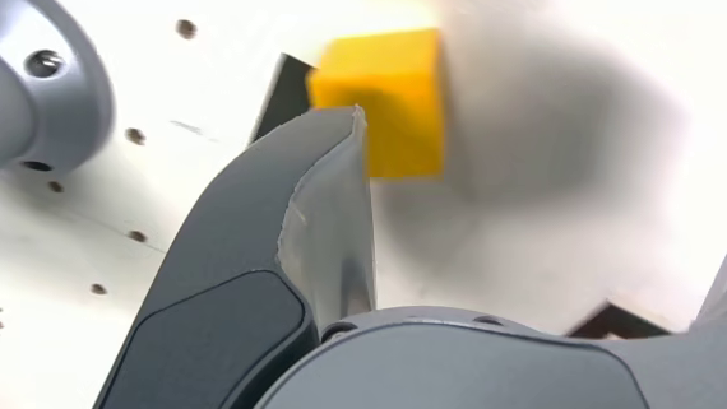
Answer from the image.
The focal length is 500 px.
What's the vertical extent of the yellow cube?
The yellow cube stands 0.041 m high.
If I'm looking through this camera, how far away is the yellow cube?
In this image, the depth of the yellow cube is roughly 0.156 m.
